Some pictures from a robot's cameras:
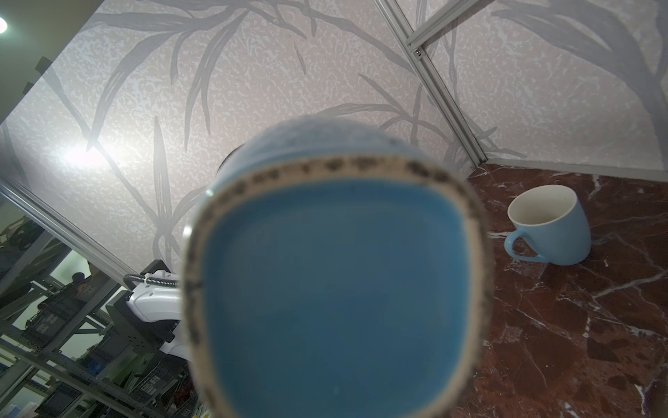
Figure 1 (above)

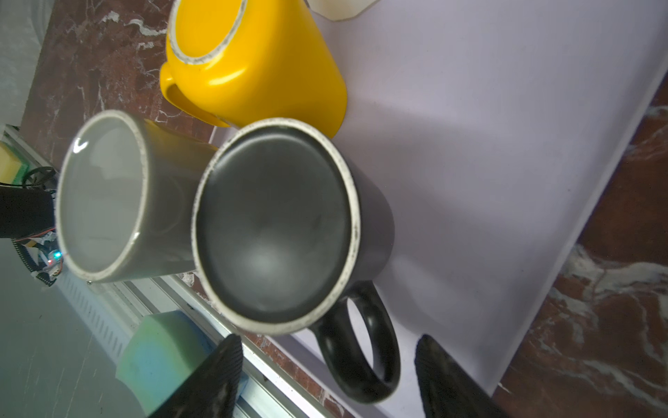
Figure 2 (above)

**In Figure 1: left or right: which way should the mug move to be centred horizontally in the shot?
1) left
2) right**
1) left

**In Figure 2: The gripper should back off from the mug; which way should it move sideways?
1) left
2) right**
2) right

